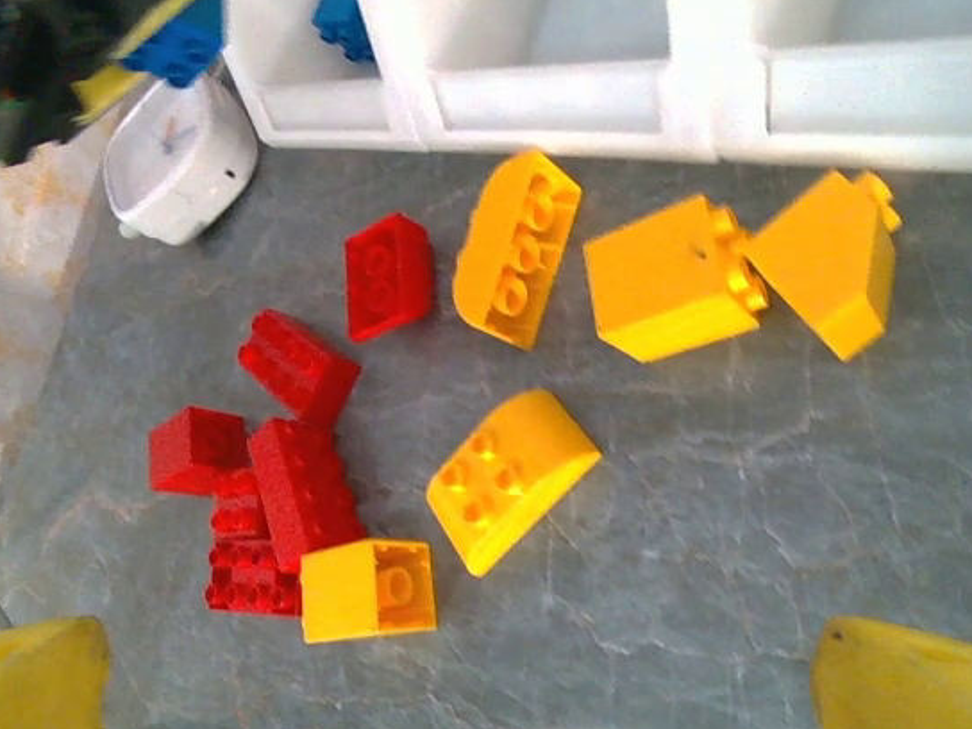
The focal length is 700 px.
Prompt: After flipping this image so left swaps with right, is the blue lego at (184,47) on the left or right?
Response: Right.

Prompt: If the blue lego at (184,47) slides right in the image, does the sideways gap between it and the yellow brick at (367,586) get smaller?
Response: Yes.

Prompt: In a left-right flipped copy of this picture, which side would the yellow brick at (367,586) be on relative to the block at (529,202), right or left?
Response: Right.

